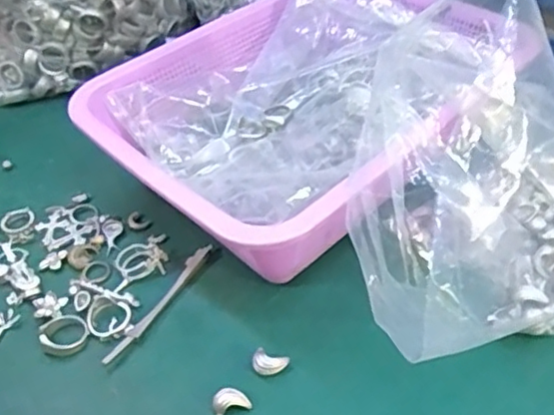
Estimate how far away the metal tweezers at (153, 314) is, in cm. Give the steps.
Edges: (210, 244), (107, 365)
True size across the line of sight ~ 10.0 cm
Size in pixels = sqrt((210 - 107)**2 + (365 - 244)**2) = 159 px
Focal length ~ 600 px
Distance = focal length * true size / size in pixels = 600 * 10.0 / 159 = 37.7 cm
